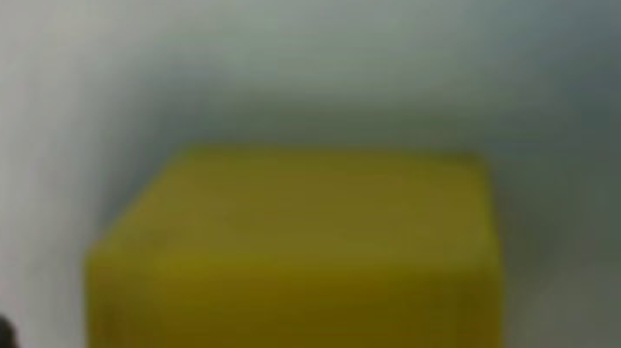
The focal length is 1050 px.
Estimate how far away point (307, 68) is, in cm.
12.7
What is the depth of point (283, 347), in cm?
9.8
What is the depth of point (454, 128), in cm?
13.0
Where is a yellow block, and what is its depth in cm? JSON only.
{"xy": [294, 304], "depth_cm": 9.8}
